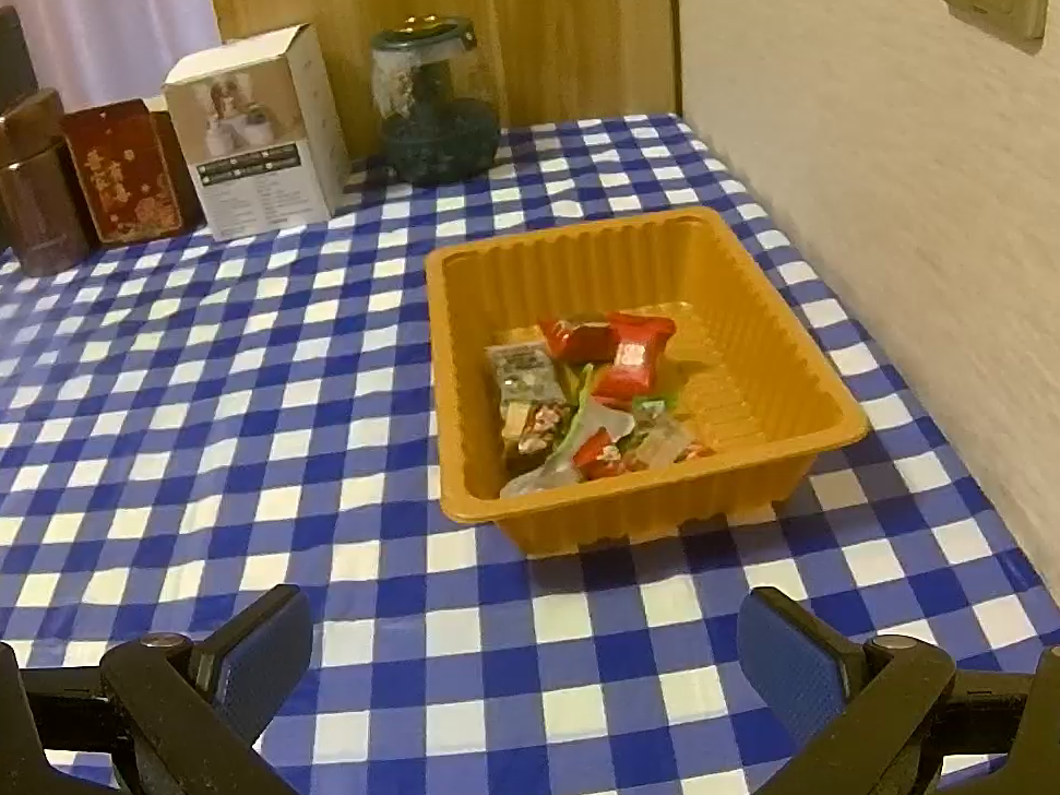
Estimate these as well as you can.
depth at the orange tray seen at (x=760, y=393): 49.0 cm.
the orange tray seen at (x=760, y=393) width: 21.6 cm.
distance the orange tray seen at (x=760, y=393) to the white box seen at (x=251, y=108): 54.6 cm.
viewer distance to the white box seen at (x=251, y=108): 72.7 cm.
